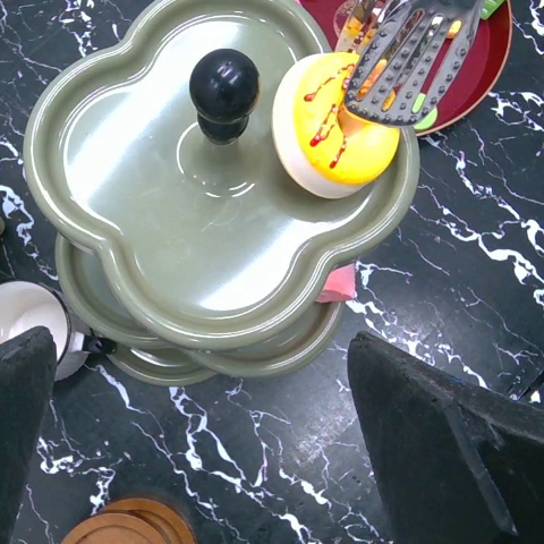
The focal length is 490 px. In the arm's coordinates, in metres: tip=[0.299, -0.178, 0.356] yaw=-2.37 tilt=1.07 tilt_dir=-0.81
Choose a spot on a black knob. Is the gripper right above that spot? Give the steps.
Black knob: at (224, 78)
Where the gripper would land: (197, 348)
Offset right in the picture ≈ 0.009 m
Offset up in the picture ≈ 0.101 m
Picture right, in the arm's axes = (cos(yaw), sin(yaw)) = (cos(-2.37), sin(-2.37)) = (-0.717, -0.697)
Picture up, in the arm's axes = (-sin(yaw), cos(yaw)) = (0.697, -0.717)
Move = offset right × picture right + offset up × picture up = 0.009 × (-0.717, -0.697) + 0.101 × (0.697, -0.717) = (0.064, -0.079) m
Target = tip + move = (0.299, -0.178) + (0.064, -0.079) = (0.363, -0.257) m
Length of the move = √(0.064² + (-0.079)²) = 0.102 m
Lined up (within 0.02 m)? 0.102 ≥ 0.02, so no
